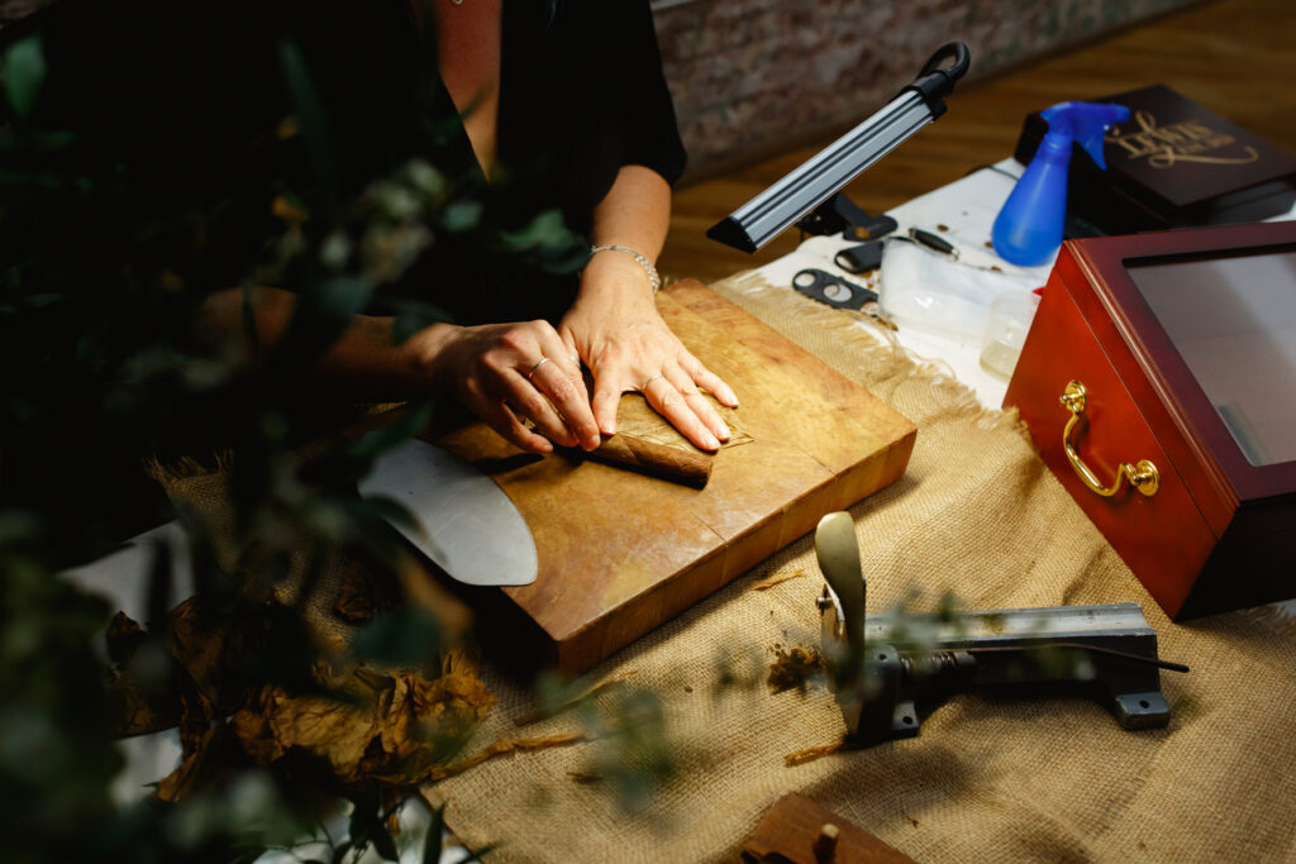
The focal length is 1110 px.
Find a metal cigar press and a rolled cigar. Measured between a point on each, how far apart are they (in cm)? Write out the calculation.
Metal cigar press: at (973, 650), depth ≈ 84.5 cm
Rolled cigar: at (652, 459), depth ≈ 93.6 cm
Difference across the image ≈ 28.3 cm
Depth difference = 93.6 - 84.5 = 9.1 cm
Distance = √(difference across the image² + depth difference²) = √(28.3² + 9.1²) = 29.7 cm
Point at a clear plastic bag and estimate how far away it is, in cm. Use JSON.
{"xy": [940, 291], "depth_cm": 124.0}
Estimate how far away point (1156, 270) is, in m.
1.011
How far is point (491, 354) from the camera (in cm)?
94.8
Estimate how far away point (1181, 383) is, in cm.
92.0
